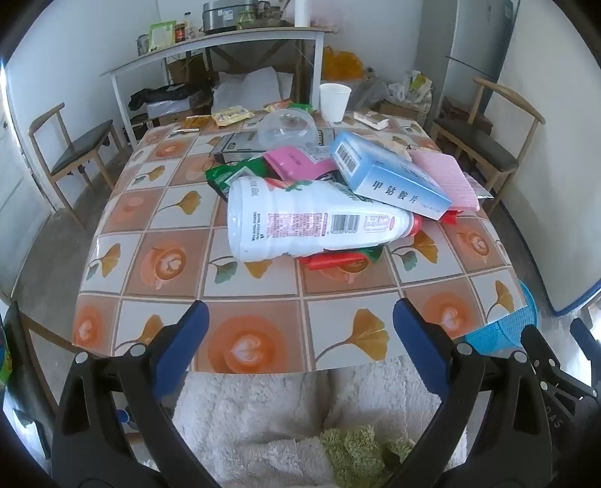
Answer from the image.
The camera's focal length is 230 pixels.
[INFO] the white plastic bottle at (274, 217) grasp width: 5.4 centimeters.
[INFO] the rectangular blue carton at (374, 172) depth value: 16.8 centimeters.
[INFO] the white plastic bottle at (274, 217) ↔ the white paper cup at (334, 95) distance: 42.6 centimeters.
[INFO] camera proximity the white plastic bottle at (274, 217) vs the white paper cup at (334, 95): The white plastic bottle.
